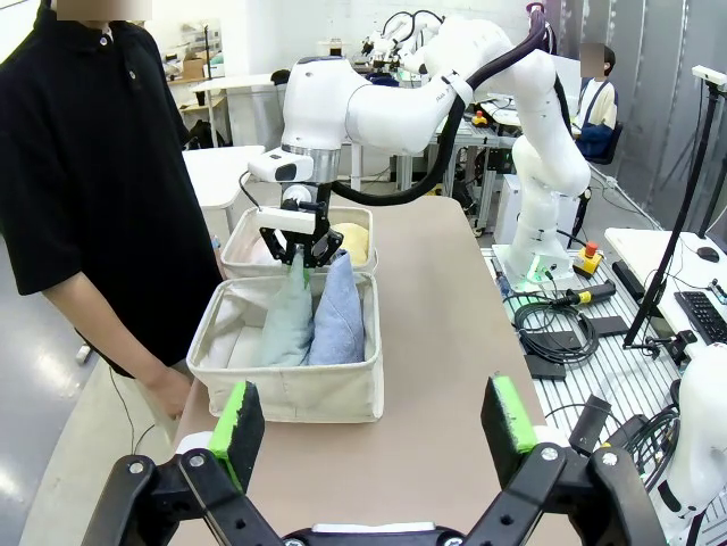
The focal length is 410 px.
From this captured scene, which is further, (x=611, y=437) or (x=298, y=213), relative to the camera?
(x=611, y=437)

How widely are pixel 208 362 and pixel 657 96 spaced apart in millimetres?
4146

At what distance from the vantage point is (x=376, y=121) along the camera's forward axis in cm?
52.6

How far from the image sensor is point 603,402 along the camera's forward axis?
2.518 feet

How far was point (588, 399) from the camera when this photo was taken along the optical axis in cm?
78.7

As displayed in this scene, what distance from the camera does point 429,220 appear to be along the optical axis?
1.13 metres

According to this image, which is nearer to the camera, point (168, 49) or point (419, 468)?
point (419, 468)

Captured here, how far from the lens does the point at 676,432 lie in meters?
0.46

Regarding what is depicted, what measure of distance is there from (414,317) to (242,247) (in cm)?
37.9

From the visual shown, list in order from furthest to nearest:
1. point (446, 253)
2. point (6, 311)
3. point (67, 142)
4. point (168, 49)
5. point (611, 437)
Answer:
1. point (168, 49)
2. point (6, 311)
3. point (446, 253)
4. point (611, 437)
5. point (67, 142)

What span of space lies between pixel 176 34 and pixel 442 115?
14.625ft

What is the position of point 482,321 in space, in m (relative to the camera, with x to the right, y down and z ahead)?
(0.240, 0.086, 0.799)

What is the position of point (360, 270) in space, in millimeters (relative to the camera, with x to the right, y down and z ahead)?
(-3, -14, 717)

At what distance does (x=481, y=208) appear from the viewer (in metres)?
2.74

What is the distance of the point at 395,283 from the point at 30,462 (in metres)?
1.78

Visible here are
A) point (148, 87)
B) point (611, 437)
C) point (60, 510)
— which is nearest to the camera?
point (148, 87)

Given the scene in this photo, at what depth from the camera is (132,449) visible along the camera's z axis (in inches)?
54.88

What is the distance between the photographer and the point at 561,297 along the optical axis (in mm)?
1059

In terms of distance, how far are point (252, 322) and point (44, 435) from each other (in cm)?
152.8

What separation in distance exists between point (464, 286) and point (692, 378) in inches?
21.16

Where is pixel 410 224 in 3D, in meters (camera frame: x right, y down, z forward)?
(0.131, -0.145, 1.101)

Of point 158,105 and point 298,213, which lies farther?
point 158,105

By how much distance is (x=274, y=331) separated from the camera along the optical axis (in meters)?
0.66
